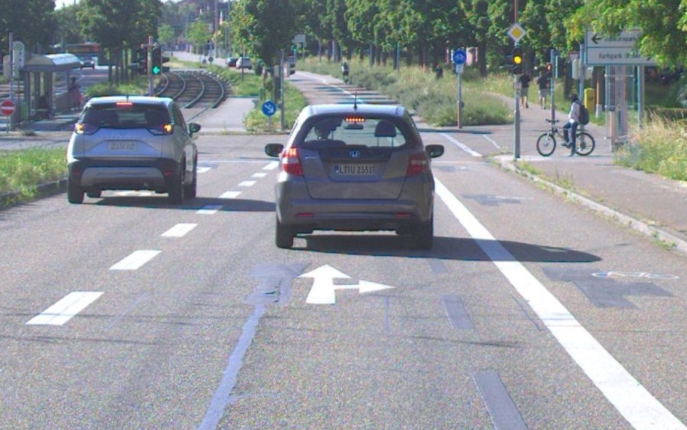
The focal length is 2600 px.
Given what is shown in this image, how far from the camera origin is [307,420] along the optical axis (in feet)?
40.4

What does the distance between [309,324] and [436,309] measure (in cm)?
175

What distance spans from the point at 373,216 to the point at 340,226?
63cm

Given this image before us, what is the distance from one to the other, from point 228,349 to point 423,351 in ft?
3.87

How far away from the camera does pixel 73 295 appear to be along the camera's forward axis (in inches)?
771

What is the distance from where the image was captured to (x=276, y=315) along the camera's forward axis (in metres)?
18.2

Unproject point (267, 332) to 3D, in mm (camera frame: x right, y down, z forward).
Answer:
(-488, 745, 16730)

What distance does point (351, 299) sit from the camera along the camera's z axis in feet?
65.3

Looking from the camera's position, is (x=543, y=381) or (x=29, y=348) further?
(x=29, y=348)

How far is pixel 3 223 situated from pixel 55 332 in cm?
1381

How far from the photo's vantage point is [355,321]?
17.8 meters

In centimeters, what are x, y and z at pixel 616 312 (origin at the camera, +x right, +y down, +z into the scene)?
(198, 70, 1877)

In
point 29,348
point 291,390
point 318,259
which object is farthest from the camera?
point 318,259

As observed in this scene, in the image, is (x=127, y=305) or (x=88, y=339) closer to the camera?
(x=88, y=339)

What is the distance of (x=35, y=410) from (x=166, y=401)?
70 centimetres

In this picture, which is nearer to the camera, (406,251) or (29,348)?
(29,348)

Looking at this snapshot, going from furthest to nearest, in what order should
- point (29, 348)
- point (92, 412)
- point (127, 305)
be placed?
point (127, 305) → point (29, 348) → point (92, 412)

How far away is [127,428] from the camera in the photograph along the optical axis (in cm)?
1192

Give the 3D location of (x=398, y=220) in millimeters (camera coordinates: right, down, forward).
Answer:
(560, 60, 26397)

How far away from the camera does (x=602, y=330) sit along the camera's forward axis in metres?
17.4

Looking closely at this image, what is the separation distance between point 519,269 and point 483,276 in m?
1.24

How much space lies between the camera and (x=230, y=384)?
1382 cm

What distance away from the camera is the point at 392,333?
17.0 m
